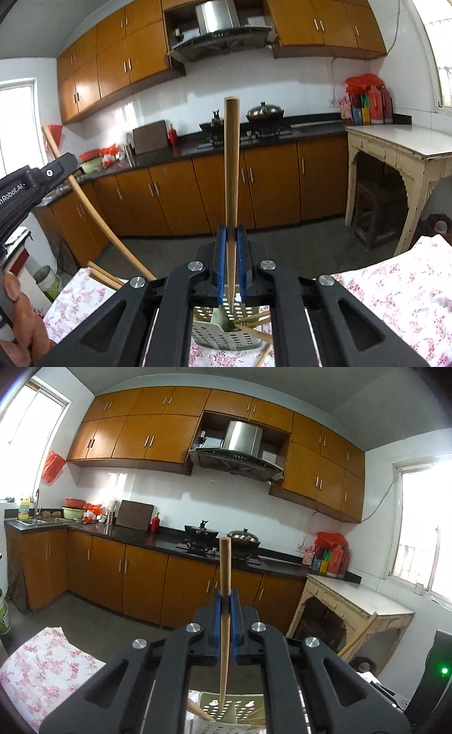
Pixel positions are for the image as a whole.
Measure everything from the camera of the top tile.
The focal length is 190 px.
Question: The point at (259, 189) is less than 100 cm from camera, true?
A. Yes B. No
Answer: B.

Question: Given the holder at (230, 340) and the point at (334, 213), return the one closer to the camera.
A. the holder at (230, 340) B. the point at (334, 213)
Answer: A.

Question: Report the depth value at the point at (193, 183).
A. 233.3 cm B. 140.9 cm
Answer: B.

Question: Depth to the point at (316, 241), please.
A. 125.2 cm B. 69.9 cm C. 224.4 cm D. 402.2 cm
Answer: A.

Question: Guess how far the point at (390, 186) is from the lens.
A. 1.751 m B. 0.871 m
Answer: B.

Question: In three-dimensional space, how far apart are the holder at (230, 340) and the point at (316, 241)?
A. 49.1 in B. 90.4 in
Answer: A.

